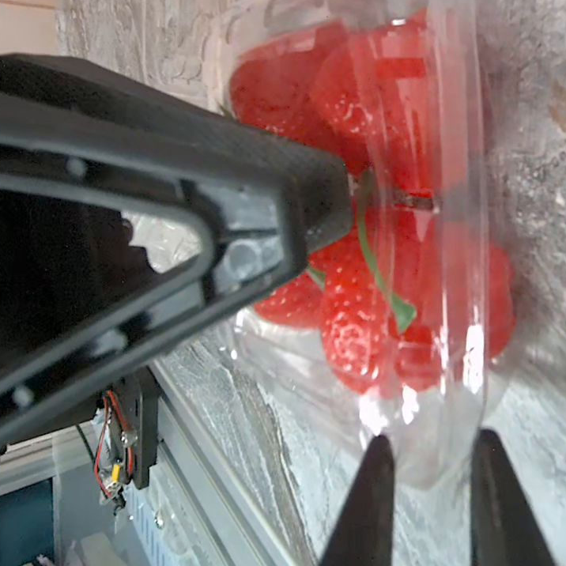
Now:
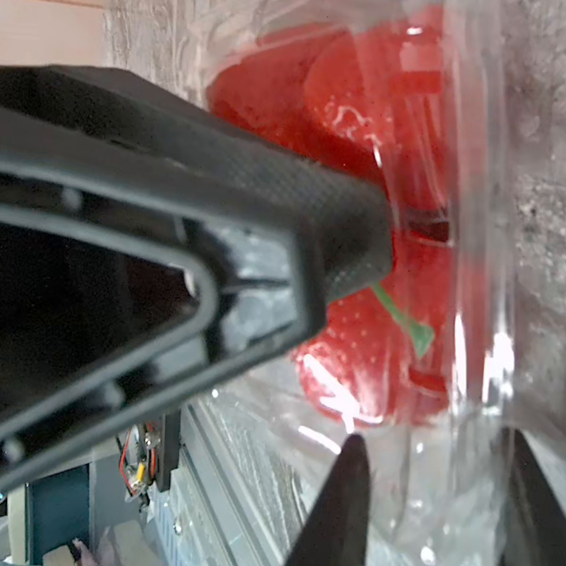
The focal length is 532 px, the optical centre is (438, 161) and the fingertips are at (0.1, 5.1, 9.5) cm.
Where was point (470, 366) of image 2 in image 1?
[455, 321]
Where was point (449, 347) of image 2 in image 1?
[436, 306]
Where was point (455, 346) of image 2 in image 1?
[442, 306]
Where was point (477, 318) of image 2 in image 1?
[461, 280]
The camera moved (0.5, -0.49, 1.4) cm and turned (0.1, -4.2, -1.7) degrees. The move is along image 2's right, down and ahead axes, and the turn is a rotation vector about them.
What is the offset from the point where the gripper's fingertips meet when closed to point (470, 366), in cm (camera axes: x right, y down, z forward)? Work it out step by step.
Same point in image 1: (455, 321)
Lens distortion: small
Corrected for the turn = (455, 321) rotated by (-0.1, 4.2, 1.7) degrees = (489, 324)
Parallax in y = 324 − 366 = -42 px
Pixels from centre = 324 − 161 = 163 px
Depth = (focal length × move down − pixels from centre × move ahead) / parallax = (532 × (-0.49) − 163 × 1.4) / (-42) = (-260.68 − 228.2) / (-42) = -488.88 / (-42) = 11.6 cm
Right of the camera ≈ 0.7 cm
Down from the camera ≈ 4.2 cm
From the fingertips = (right, down, depth) − fingertips = (0.7, 4.2, 11.6) − (0.1, 5.1, 9.5) = (0.6, -0.9, 2.1) cm
Between the fingers? no
